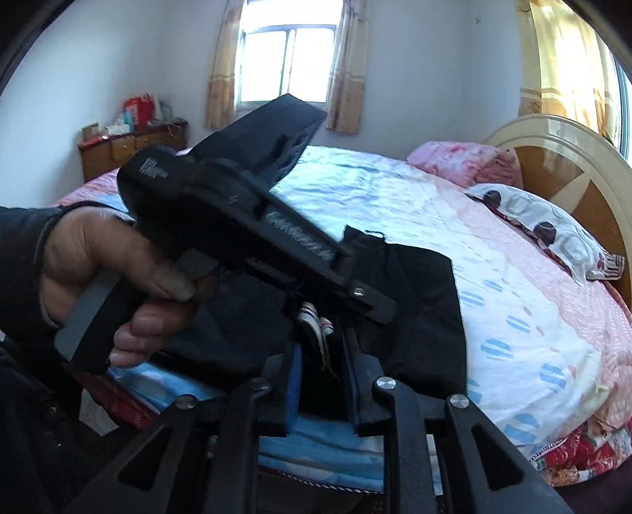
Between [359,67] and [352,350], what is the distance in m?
2.430

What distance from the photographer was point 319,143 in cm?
220.3

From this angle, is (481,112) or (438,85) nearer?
(481,112)

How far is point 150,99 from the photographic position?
1.813 m

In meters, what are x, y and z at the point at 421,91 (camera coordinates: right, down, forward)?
(0.982, -1.590, 1.772)

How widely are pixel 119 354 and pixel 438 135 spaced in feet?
8.468

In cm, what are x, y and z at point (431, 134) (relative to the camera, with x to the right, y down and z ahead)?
(110.8, -119.8, 196.4)

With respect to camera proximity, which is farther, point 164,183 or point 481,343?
point 481,343

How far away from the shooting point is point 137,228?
85 millimetres

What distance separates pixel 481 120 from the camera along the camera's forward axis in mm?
1327

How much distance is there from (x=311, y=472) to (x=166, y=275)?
11.9 cm

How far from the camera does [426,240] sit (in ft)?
1.190

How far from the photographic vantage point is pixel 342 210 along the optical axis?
46.0cm

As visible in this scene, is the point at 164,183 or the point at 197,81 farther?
the point at 197,81

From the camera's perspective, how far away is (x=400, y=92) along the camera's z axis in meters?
1.824

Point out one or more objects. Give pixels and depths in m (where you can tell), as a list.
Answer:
- wooden cabinet (129, 145): 1.508 m
- window (288, 62)
- round headboard (574, 157)
- bed (494, 253): 0.346 m
- white label (311, 319)
- patterned pillow (554, 233)

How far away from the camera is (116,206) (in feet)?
1.441

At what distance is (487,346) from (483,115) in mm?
1989
